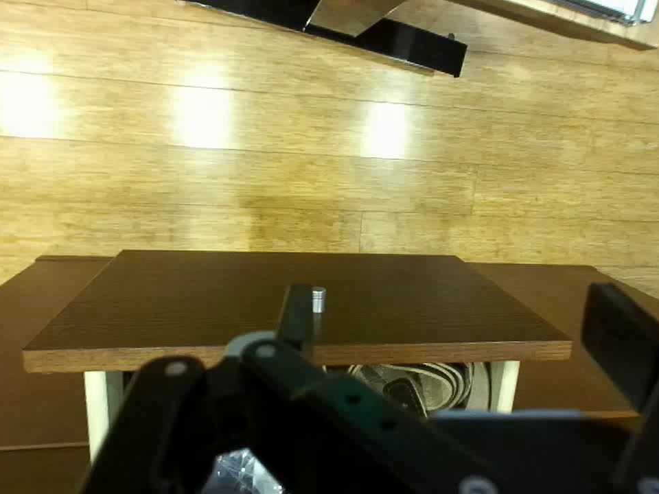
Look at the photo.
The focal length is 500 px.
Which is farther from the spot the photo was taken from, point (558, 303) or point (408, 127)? Point (408, 127).
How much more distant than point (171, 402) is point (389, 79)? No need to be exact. 1.2 metres.
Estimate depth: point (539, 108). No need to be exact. 1.4 metres.
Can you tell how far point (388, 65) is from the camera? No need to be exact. 1.3 metres.
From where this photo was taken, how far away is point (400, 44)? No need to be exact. 1.3 metres.
